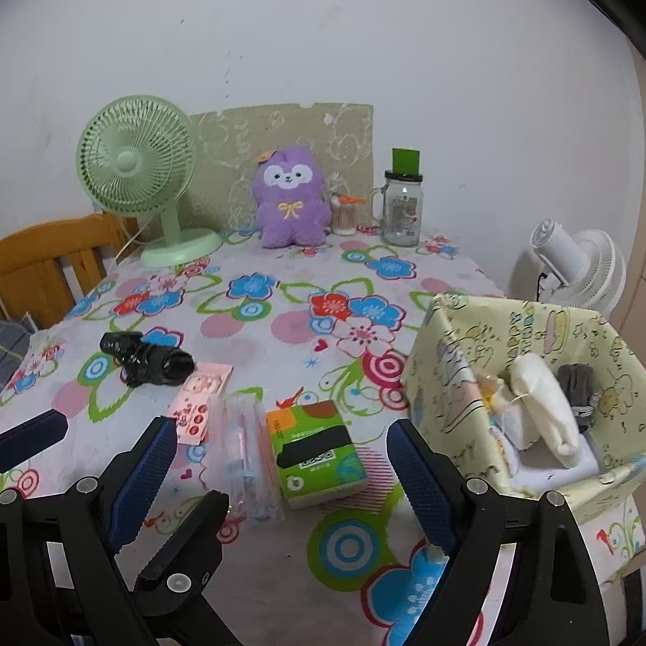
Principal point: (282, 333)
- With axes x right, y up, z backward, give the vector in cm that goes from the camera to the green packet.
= (2.3, -7.8, -18.2)
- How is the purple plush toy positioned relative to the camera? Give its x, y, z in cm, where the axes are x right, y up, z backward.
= (2.2, 22.9, -51.1)
